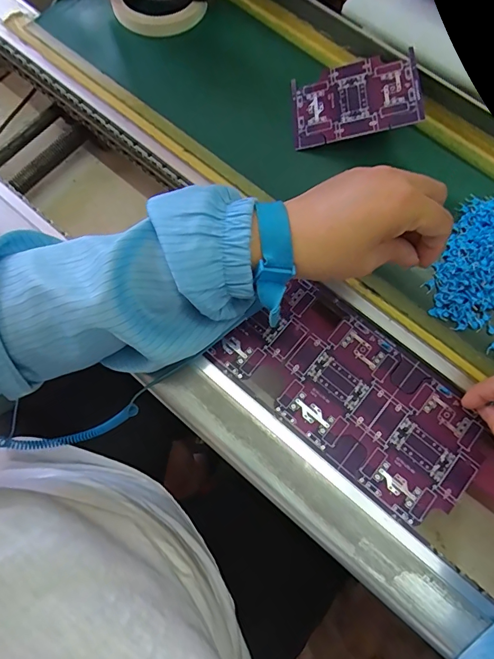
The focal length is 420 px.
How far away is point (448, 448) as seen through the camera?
336 mm

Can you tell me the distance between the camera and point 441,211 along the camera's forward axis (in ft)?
0.899

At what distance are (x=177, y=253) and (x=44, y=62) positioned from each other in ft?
1.047

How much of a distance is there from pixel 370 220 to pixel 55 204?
0.390 metres

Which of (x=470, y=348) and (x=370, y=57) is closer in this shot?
(x=470, y=348)

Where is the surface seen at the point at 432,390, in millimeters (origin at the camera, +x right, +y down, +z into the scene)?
(153, 50, 349)

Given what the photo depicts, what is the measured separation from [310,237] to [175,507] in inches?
13.54

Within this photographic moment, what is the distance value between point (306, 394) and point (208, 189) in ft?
0.574

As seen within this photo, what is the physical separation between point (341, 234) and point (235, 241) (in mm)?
66

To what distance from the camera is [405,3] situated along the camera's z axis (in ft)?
1.783

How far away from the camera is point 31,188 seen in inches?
18.99

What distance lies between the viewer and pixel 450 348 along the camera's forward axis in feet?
1.141

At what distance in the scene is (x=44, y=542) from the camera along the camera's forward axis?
0.805ft

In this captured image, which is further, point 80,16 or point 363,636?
point 363,636

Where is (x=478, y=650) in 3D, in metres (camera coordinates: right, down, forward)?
(0.153, 0.213, 0.281)

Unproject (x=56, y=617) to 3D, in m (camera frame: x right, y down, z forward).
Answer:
(-0.101, 0.153, 0.226)

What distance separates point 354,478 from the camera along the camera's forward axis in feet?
1.072

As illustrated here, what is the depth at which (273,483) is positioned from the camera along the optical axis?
12.33 inches

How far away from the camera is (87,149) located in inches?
20.44

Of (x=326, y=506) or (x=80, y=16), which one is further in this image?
(x=80, y=16)

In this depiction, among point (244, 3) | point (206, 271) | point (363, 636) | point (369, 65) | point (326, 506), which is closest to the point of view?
point (206, 271)

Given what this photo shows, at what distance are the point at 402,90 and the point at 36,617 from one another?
47.4 cm

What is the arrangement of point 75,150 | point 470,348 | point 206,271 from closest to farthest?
point 206,271 < point 470,348 < point 75,150
